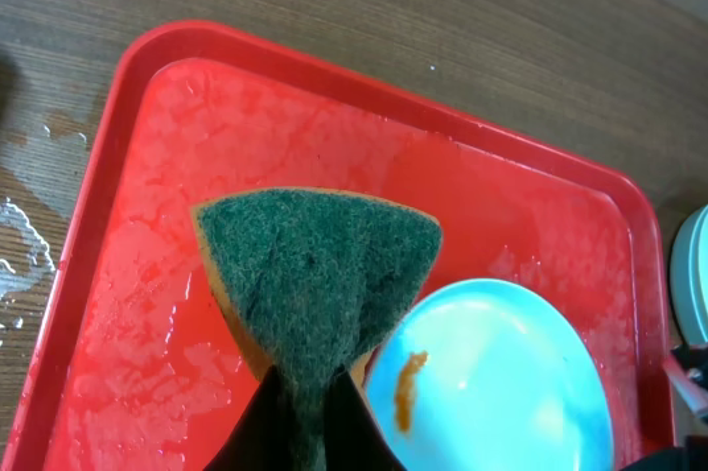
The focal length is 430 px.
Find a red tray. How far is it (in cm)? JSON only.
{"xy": [237, 115], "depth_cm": 24.6}
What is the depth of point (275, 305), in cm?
9.0
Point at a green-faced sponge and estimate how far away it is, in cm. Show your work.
Pixel: (318, 255)
Opposite edges: (202, 255), (373, 347)
Size in pixels = sqrt((373 - 202)^2 + (347 - 255)^2) = 194 px
True size ≈ 4.3 cm
Distance from the camera = focal length * true size / size in pixels = 430 * 4.3 / 194 = 9.5 cm
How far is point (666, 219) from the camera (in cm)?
37.2
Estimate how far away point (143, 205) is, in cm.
21.9
